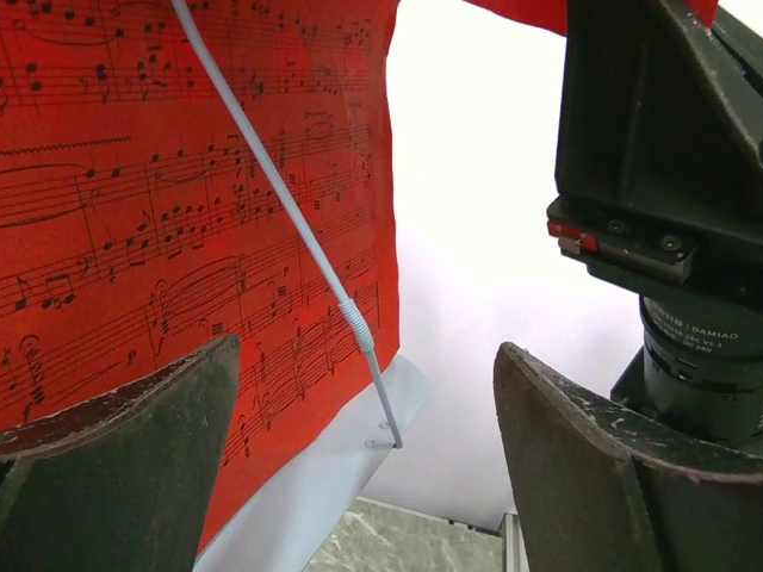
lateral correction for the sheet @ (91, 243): left
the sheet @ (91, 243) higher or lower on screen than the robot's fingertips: higher
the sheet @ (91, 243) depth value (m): 0.118
